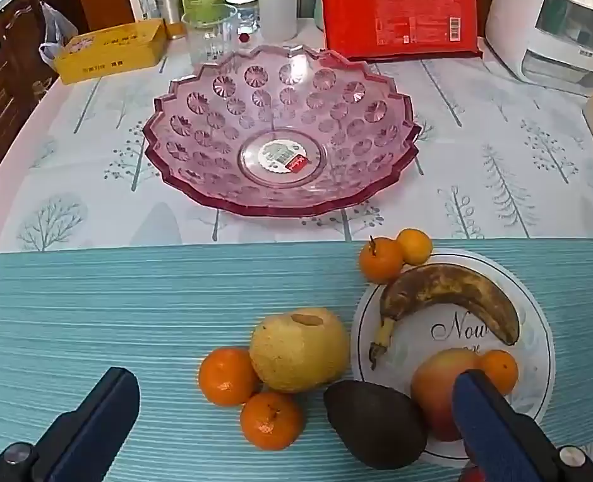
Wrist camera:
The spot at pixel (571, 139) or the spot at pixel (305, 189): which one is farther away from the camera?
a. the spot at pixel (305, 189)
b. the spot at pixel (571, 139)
b.
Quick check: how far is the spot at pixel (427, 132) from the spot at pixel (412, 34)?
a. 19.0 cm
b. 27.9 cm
a.
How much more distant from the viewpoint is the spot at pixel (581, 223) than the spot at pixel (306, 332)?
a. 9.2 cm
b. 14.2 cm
b.
